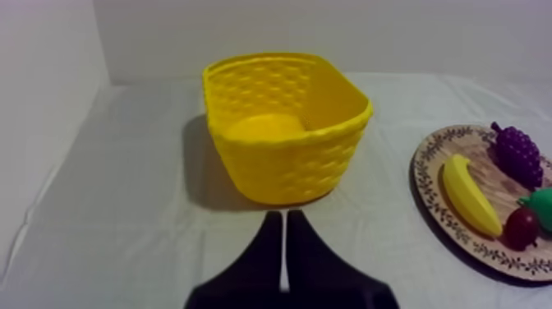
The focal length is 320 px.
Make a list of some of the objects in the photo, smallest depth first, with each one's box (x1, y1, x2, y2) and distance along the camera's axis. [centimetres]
- round patterned plate: [412, 126, 552, 282]; 28.5 cm
- dark red toy fruit: [504, 207, 539, 251]; 29.6 cm
- green toy fruit: [518, 188, 552, 233]; 32.8 cm
- yellow toy banana: [443, 154, 503, 238]; 34.0 cm
- yellow plastic basket: [203, 53, 373, 205]; 34.3 cm
- dark red toy fruit: [491, 122, 543, 191]; 40.0 cm

